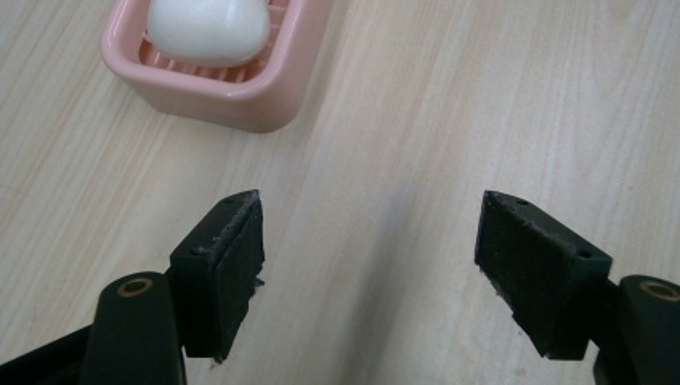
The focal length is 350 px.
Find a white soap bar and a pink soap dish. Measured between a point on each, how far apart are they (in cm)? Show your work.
White soap bar: pixel (206, 32), depth ≈ 13.4 cm
Pink soap dish: pixel (246, 98), depth ≈ 14.1 cm
Difference across the image ≈ 2.8 cm
Depth difference = 14.1 - 13.4 = 0.7 cm
Total distance = √(difference across the image² + depth difference²) = √(2.8² + 0.7²) = 2.9 cm
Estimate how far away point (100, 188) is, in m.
0.170
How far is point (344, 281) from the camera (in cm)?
15.3
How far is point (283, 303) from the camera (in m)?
0.153
